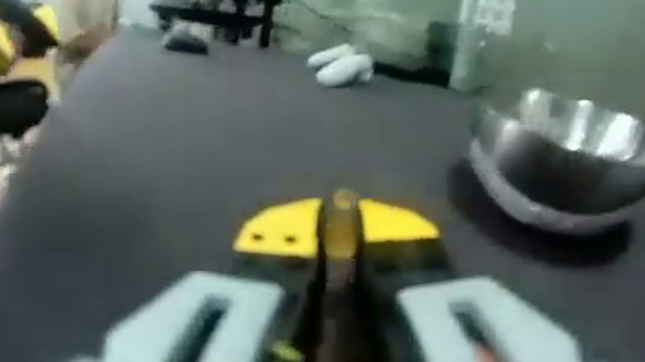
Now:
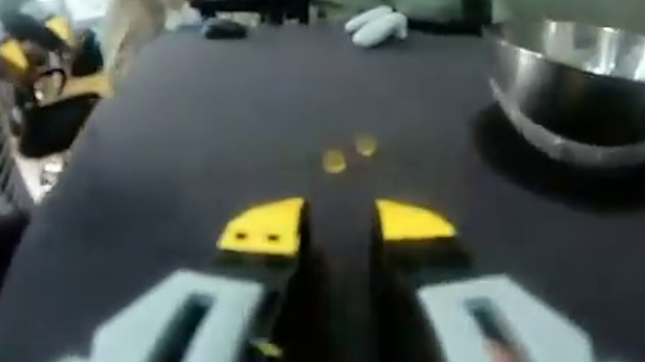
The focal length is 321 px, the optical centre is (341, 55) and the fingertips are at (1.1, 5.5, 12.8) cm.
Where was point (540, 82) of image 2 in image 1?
[523, 152]
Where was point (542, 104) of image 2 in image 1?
[522, 172]
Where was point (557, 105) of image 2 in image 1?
[536, 175]
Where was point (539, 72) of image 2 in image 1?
[522, 142]
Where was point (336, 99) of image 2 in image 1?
[307, 139]
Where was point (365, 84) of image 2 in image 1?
[334, 126]
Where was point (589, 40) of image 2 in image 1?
[561, 109]
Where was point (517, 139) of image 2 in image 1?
[486, 196]
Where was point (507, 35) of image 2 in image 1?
[492, 102]
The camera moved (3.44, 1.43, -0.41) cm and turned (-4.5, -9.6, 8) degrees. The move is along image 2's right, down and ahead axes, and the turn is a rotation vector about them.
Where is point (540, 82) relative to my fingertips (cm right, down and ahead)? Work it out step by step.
In image 1: (523, 152)
Lens distortion: too large to triangulate
Depth ≈ 15.2 cm
Right of the camera ≈ 11.0 cm
Down from the camera ≈ 1.5 cm
Offset = (right, down, depth) - fingertips = (11.0, 1.5, 15.2) - (1.1, 5.5, 12.8) = (9.9, -4.0, 2.4) cm
Would closing now pinch that exact spot? no
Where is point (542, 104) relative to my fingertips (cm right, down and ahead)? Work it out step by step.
In image 1: (522, 172)
Lens distortion: too large to triangulate
Depth ≈ 15.4 cm
Right of the camera ≈ 11.3 cm
Down from the camera ≈ 2.7 cm
Offset = (right, down, depth) - fingertips = (11.3, 2.7, 15.4) - (1.1, 5.5, 12.8) = (10.2, -2.8, 2.6) cm
Would closing now pinch that exact spot? no
